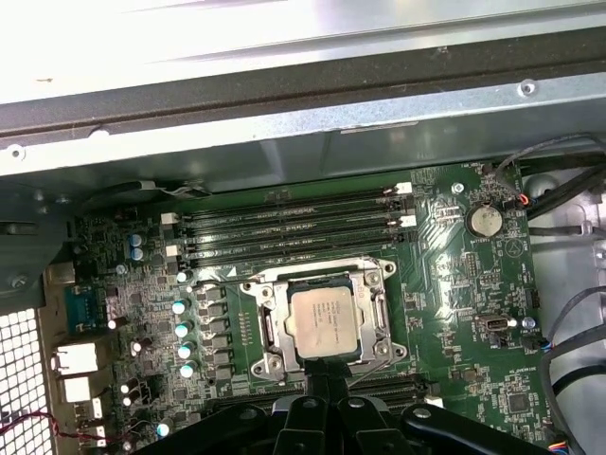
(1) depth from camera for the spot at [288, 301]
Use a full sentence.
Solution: The camera is separated from the spot at [288, 301] by 0.24 m.
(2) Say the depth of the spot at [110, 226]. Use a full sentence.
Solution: From where the picture was taken, the spot at [110, 226] is about 0.25 m away.
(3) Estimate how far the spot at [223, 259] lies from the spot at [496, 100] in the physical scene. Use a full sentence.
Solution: The estimated distance from the spot at [223, 259] to the spot at [496, 100] is 0.19 m.
